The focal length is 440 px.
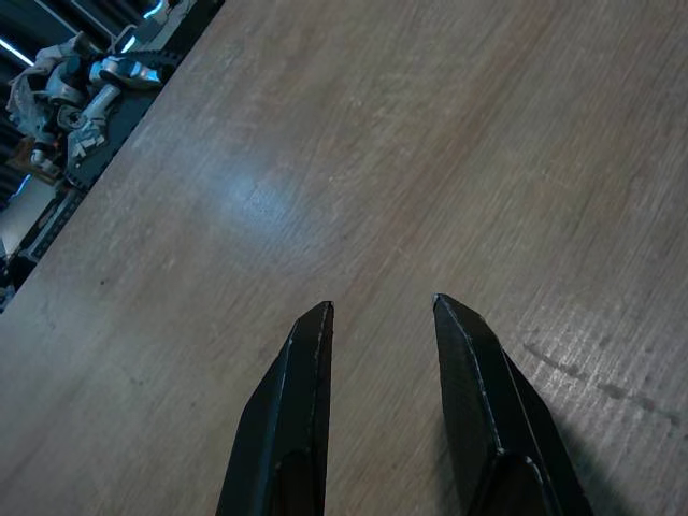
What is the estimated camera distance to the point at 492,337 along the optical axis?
8.5 centimetres

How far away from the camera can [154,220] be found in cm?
35.3

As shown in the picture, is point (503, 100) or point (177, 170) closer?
point (503, 100)

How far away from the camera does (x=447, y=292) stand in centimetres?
18.9

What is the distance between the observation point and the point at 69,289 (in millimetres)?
377

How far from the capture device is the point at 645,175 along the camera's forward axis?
16.4cm

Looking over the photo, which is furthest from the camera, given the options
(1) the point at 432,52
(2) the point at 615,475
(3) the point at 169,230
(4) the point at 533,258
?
(3) the point at 169,230

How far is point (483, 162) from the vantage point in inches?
8.23

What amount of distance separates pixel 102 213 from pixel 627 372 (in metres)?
0.419

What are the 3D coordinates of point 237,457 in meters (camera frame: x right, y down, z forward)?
(-0.016, 0.030, 0.066)

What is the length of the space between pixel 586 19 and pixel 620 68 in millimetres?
37

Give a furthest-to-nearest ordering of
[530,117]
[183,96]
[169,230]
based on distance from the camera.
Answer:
1. [183,96]
2. [169,230]
3. [530,117]

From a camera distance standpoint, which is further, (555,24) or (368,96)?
(368,96)

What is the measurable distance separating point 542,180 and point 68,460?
31.7cm

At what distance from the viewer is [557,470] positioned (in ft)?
0.202

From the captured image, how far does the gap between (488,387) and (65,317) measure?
383 mm

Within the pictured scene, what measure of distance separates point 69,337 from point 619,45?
15.75 inches

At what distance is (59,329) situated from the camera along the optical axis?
1.165 ft

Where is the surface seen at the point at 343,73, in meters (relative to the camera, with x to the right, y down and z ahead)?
(-0.001, -0.126, 0.301)

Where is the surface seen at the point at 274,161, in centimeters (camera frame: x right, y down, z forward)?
(-4.8, -6.5, 30.0)

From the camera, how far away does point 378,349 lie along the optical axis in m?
0.195

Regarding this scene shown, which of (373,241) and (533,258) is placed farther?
(373,241)

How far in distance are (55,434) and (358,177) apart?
26.4 centimetres
